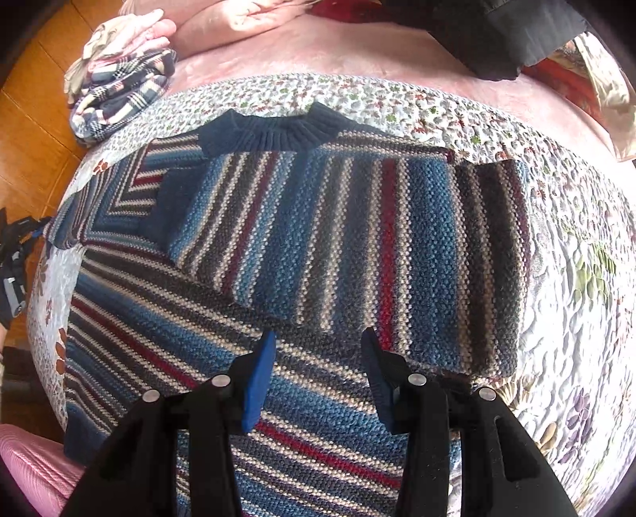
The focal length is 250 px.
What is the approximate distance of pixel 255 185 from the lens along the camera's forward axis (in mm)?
201

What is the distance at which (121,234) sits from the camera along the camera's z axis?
238 millimetres

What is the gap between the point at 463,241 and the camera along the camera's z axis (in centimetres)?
14.7

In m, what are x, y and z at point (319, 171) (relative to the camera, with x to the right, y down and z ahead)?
(0.001, -0.083, 0.194)

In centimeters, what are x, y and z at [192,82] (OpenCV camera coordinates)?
(-27.0, -40.7, 35.5)

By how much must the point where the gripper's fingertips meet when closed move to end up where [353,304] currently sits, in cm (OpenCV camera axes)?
(2.2, -1.4, 3.0)

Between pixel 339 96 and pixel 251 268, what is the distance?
24.0 cm

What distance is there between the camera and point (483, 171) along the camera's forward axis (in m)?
0.150

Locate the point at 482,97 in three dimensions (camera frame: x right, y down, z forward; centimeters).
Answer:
(22.9, -24.2, 21.7)

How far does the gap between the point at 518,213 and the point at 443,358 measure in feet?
0.384

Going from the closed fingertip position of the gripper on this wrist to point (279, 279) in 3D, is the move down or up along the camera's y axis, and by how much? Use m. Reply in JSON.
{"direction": "up", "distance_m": 0.030}

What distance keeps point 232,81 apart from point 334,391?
18.37 inches

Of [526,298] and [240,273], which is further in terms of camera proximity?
[240,273]

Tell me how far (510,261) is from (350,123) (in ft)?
0.614

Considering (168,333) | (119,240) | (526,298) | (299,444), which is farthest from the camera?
(119,240)

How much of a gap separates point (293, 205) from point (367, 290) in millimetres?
88

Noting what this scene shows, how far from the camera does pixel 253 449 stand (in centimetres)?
14.8

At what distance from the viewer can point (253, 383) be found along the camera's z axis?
0.253ft

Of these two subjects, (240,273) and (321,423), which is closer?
(321,423)

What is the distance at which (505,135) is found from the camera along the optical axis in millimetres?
190

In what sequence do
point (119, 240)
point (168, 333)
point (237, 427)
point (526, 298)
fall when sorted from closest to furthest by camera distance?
point (237, 427) → point (526, 298) → point (168, 333) → point (119, 240)

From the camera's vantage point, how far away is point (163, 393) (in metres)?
0.171

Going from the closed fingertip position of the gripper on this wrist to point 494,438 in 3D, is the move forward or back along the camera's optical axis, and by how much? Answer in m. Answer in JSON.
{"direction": "back", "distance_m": 0.087}

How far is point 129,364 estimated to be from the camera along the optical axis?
0.184 m

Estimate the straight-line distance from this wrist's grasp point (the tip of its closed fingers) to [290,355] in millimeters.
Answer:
48

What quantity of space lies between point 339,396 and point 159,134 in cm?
44.9
